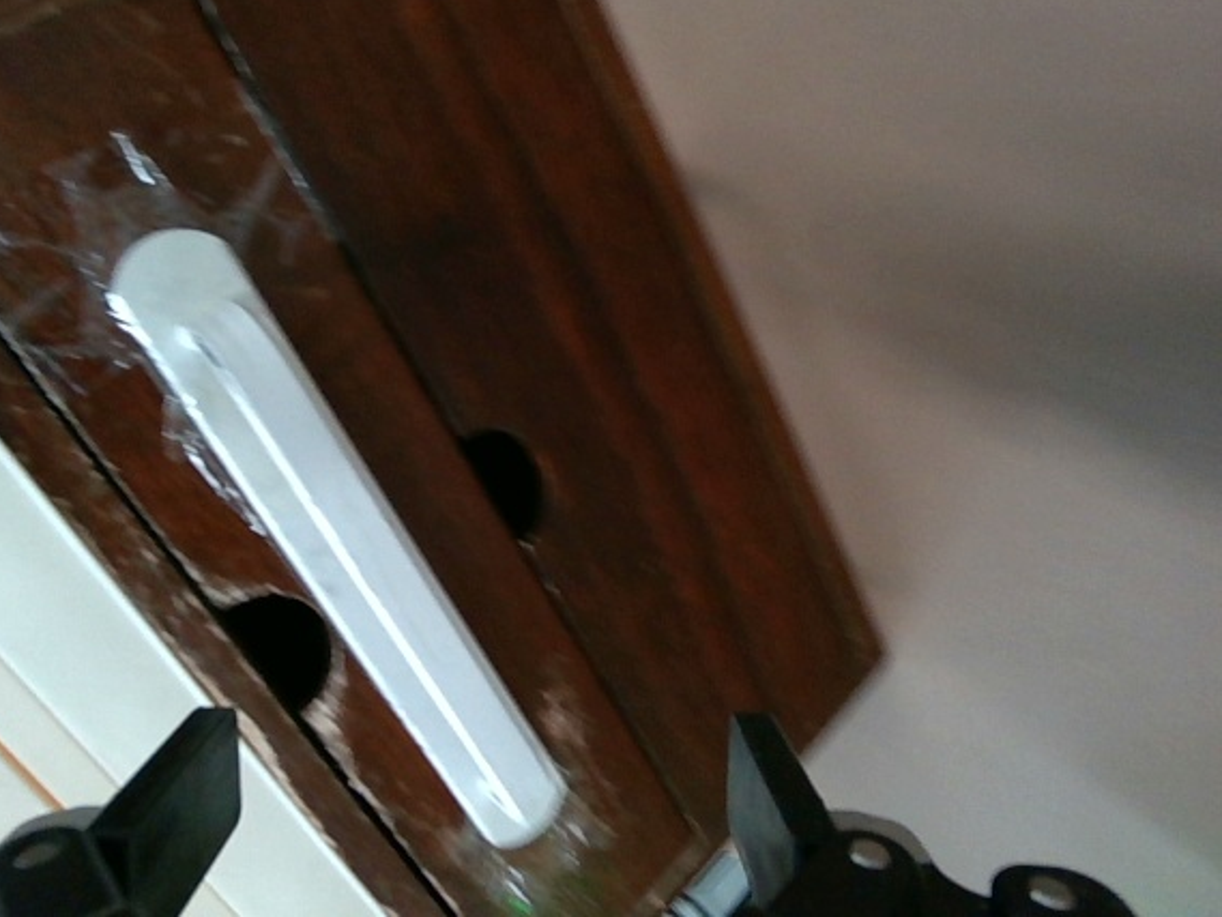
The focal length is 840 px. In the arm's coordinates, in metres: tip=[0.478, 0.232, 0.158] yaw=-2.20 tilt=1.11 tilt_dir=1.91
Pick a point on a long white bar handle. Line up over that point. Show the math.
Long white bar handle: pixel (331, 533)
Going straight down, the gripper lands at: (966, 248)
Gap right in the image ≈ -0.069 m
Gap up in the image ≈ -0.045 m
Image right, in the arm's axes = (cos(yaw), sin(yaw)) = (cos(-2.20), sin(-2.20)) = (-0.589, -0.808)
Image up, in the arm's axes = (-sin(yaw), cos(yaw)) = (0.808, -0.589)
Move = gap right × image right + gap up × image up = -0.069 × (-0.589, -0.808) + (-0.045) × (0.808, -0.589) = (0.004, 0.082) m
New position = tip + move = (0.478, 0.232) + (0.004, 0.082) = (0.482, 0.314) m
Length of the move = √(0.004² + 0.082²) = 0.082 m
Lined up before the move (within 0.02 m)? 0.082 ≥ 0.02, so no
